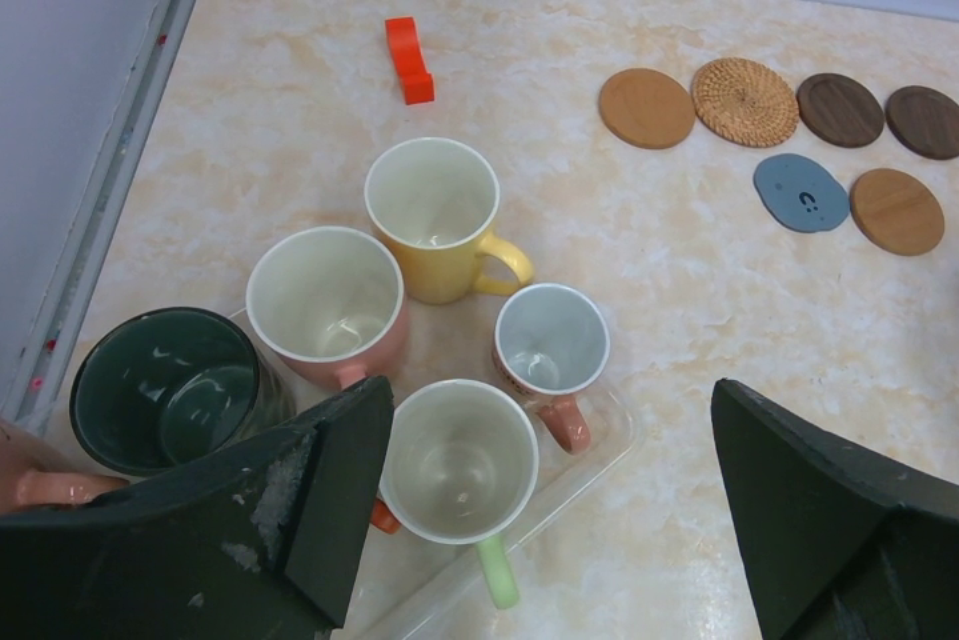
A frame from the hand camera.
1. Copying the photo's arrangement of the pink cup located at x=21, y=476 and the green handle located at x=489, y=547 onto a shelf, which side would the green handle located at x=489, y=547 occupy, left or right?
right
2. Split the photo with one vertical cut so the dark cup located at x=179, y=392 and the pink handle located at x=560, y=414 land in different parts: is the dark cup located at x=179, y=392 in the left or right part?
left
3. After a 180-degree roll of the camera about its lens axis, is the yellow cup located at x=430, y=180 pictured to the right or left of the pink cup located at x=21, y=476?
left
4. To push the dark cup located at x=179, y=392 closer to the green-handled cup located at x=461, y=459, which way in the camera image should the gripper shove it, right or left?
right
